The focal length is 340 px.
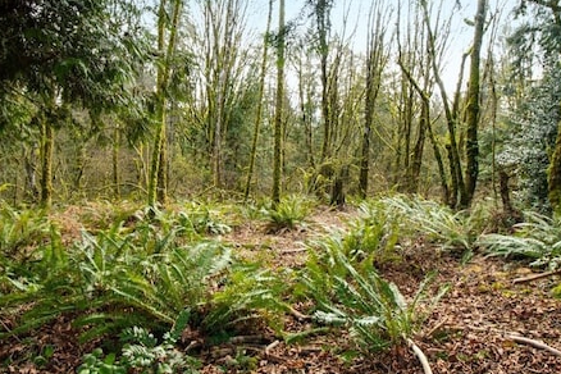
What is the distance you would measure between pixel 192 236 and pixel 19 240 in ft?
5.77

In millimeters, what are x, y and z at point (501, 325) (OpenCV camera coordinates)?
(1441, 898, 2149)

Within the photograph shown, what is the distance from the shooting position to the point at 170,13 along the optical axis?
213 inches

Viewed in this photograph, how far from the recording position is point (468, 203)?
571cm

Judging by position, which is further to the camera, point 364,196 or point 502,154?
point 364,196

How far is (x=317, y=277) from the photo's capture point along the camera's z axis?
2.64 m

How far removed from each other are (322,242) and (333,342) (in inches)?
51.9

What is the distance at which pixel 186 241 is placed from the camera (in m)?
4.31

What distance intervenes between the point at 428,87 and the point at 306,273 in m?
7.26

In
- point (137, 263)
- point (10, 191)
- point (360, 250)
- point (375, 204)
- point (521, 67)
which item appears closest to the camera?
point (137, 263)

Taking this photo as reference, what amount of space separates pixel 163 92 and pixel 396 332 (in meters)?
3.16

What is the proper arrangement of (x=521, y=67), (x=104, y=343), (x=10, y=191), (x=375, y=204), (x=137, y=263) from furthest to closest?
(x=10, y=191) > (x=521, y=67) > (x=375, y=204) > (x=137, y=263) > (x=104, y=343)

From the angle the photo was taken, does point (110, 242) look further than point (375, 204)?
No

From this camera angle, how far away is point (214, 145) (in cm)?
1031

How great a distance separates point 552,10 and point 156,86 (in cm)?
742

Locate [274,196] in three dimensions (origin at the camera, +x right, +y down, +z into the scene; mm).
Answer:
(-78, 164, 6440)

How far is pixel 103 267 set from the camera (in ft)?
8.61

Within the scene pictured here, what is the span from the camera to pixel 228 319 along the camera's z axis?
2255 mm

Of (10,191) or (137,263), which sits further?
(10,191)

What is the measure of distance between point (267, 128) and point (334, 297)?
1134 centimetres

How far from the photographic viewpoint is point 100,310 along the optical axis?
2.44 meters

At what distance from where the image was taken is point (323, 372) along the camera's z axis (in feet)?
6.11

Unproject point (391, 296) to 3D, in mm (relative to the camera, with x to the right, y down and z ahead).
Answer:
(716, 693, 2159)
